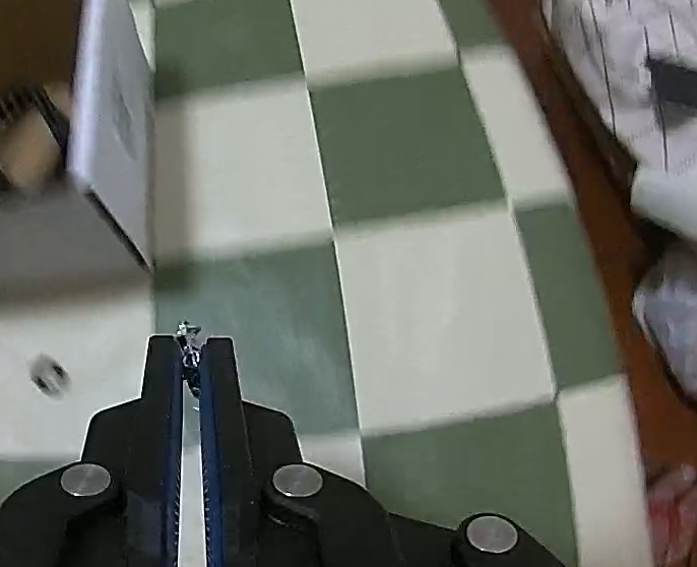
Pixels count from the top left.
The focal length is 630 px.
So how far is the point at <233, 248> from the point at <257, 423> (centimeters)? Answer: 15.8 cm
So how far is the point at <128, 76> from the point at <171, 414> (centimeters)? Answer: 19.0 cm
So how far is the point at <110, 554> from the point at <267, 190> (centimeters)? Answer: 20.2 cm
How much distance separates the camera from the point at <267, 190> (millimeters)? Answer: 258 mm
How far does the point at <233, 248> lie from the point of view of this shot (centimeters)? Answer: 24.9 cm
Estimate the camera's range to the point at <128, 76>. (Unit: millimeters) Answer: 239 mm
